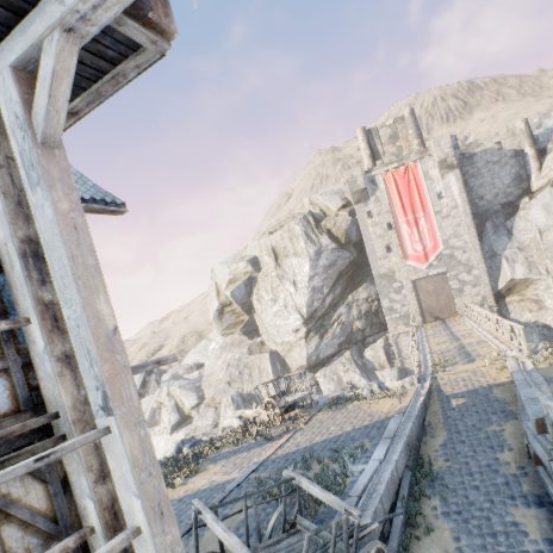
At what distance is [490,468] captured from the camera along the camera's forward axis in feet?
29.2

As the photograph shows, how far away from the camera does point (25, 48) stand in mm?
3268

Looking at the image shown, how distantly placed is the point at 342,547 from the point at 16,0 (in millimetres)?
7056

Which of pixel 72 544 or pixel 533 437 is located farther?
pixel 533 437

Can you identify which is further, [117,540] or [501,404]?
[501,404]

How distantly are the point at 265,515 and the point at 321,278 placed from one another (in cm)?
2798

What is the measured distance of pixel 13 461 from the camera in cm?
303

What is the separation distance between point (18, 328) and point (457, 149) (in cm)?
3440

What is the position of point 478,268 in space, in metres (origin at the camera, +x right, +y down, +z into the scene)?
(16.93, -0.58, 30.54)

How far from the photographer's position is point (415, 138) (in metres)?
36.9

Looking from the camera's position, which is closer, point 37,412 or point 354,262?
point 37,412

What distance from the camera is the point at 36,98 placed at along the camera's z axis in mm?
3315

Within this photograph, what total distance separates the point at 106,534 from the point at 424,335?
25.2 metres

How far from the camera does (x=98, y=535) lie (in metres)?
3.29

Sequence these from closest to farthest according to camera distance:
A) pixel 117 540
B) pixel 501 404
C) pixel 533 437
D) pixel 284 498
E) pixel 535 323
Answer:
pixel 117 540 < pixel 284 498 < pixel 533 437 < pixel 501 404 < pixel 535 323

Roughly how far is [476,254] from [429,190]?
6668 millimetres

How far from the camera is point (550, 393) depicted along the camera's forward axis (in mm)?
9720

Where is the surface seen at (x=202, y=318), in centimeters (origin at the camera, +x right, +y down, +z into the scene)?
(-1385, 848, 7417)

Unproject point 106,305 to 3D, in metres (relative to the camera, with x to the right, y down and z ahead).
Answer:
(-1.40, 0.27, 3.33)

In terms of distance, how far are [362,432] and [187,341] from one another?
5526 cm

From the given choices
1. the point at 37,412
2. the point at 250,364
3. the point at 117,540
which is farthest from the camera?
the point at 250,364

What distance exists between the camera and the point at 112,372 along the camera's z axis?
317cm

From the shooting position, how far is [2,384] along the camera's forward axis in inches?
134
